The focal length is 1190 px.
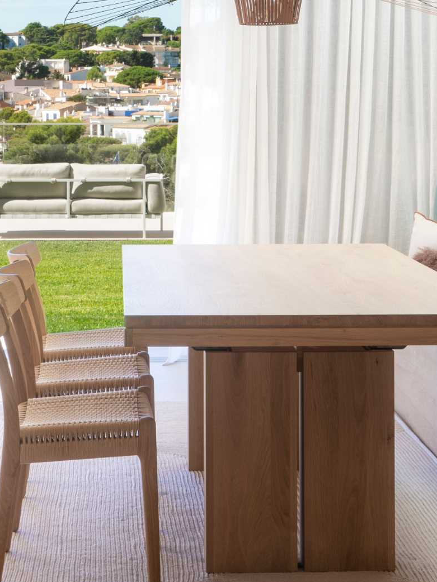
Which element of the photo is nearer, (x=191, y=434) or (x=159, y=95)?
(x=191, y=434)

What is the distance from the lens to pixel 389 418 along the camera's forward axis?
3.46 m

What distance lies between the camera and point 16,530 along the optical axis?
3.70 m

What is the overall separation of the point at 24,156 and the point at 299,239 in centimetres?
264

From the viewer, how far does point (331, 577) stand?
3.42 meters

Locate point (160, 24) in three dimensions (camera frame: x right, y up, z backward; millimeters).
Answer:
(-377, 1727, -7646)

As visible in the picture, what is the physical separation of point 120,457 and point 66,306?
502 cm

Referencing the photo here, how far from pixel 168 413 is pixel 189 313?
7.28 feet

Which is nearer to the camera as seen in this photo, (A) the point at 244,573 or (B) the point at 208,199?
(A) the point at 244,573

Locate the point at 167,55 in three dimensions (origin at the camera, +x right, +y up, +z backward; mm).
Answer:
(-341, 1559, -7809)

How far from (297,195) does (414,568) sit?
307 centimetres

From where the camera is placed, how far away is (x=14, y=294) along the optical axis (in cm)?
364

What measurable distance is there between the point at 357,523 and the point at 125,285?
3.23 feet

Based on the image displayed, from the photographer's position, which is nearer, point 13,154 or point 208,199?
point 208,199

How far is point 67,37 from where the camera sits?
8004 mm

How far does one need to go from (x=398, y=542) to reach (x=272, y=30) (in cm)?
325

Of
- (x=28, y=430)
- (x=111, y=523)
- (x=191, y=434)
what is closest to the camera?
(x=28, y=430)

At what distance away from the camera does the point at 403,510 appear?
398 centimetres

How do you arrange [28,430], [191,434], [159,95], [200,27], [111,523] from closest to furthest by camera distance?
1. [28,430]
2. [111,523]
3. [191,434]
4. [200,27]
5. [159,95]

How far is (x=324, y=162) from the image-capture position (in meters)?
6.23

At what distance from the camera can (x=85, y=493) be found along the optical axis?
4155 mm

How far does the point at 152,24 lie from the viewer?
25.2ft

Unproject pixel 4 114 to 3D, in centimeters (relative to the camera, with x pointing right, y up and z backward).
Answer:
(-146, 121, -806)
